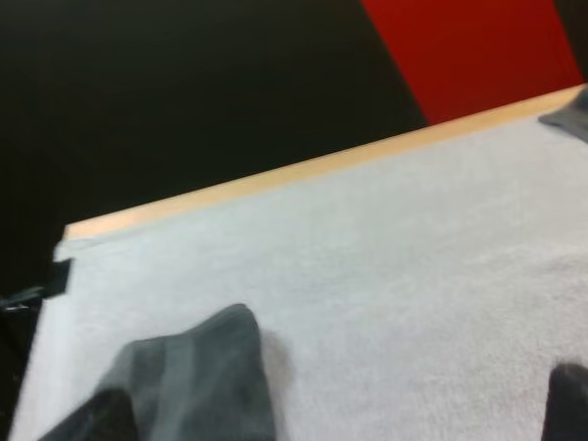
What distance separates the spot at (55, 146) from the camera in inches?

43.1 inches

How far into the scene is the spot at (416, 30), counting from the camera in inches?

39.2 inches

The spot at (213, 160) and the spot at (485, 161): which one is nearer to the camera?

The spot at (485, 161)

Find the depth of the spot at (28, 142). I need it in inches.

42.9 inches

